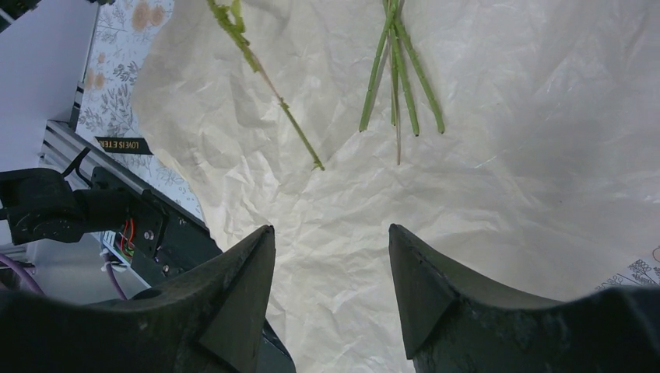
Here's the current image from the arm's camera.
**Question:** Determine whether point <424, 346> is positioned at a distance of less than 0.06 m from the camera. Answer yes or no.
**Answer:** No

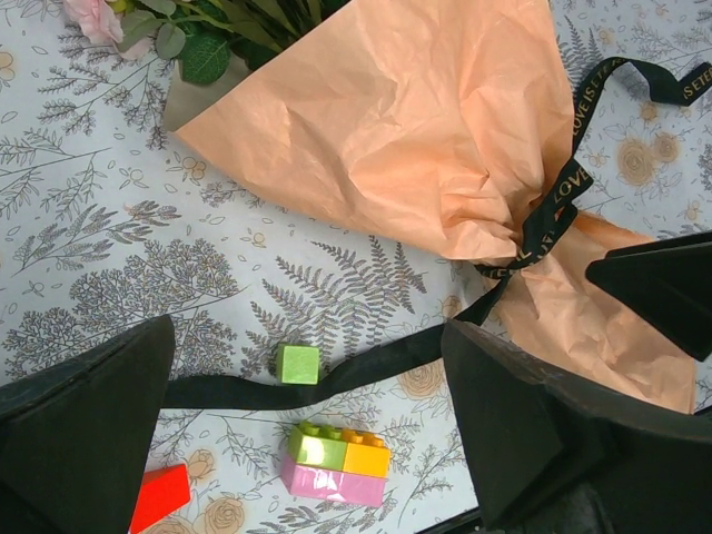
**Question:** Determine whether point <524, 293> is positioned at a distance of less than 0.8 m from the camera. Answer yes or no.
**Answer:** Yes

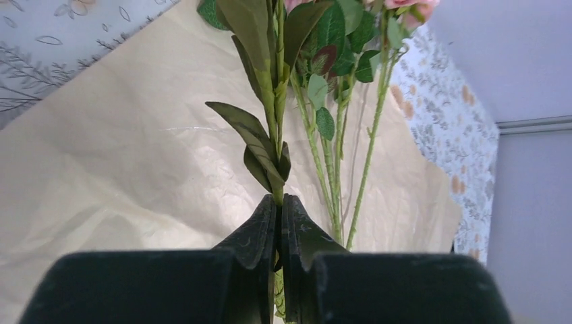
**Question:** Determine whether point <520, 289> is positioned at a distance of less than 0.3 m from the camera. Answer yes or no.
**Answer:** No

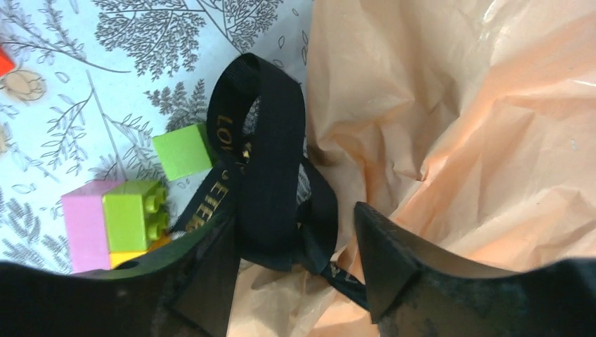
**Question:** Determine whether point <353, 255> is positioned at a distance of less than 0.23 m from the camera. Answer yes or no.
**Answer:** Yes

